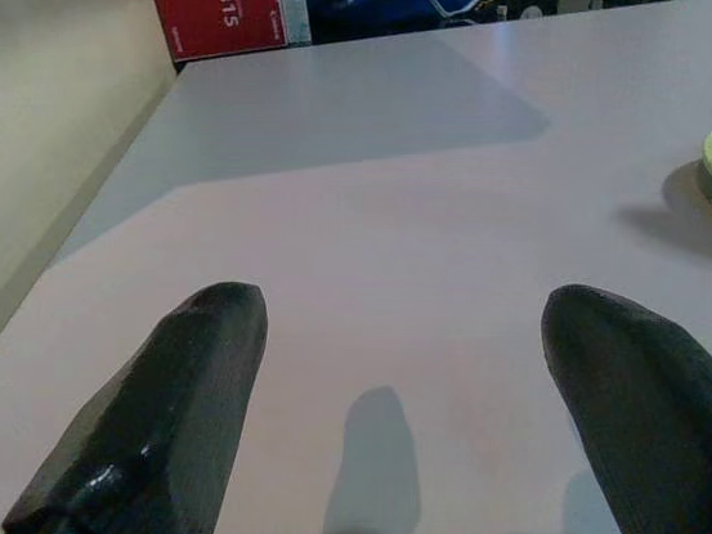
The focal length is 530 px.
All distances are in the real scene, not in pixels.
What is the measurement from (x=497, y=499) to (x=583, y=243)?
0.133m

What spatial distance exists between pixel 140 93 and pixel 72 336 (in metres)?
0.418

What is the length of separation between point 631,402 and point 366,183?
247 millimetres

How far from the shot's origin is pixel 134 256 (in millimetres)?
268

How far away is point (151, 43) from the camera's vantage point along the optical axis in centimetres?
62.2

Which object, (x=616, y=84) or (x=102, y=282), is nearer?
(x=102, y=282)

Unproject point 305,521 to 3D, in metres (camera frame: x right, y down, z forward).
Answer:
(-0.013, 0.068, 0.141)

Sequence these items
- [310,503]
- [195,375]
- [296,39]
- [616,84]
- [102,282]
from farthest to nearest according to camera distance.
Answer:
[296,39], [616,84], [102,282], [310,503], [195,375]

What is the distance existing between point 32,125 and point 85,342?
20.8cm

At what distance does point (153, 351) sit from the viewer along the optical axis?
7.3 cm

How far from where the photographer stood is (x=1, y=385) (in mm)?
200

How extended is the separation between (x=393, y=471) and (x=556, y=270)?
0.114 m

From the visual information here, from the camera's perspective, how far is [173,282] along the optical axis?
0.803 ft

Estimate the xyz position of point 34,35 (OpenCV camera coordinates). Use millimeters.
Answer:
(-224, -161, 366)

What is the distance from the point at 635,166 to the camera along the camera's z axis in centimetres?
28.7

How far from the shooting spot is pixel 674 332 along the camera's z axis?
2.88 inches

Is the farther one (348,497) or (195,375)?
(348,497)

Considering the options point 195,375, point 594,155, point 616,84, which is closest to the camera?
point 195,375

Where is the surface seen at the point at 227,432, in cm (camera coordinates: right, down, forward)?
(-2.0, 2.6, 8.2)

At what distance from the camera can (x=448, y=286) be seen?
217mm

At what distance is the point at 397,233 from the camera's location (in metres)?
0.257

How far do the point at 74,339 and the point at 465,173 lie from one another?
21.6 cm

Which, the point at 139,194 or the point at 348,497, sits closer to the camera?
the point at 348,497
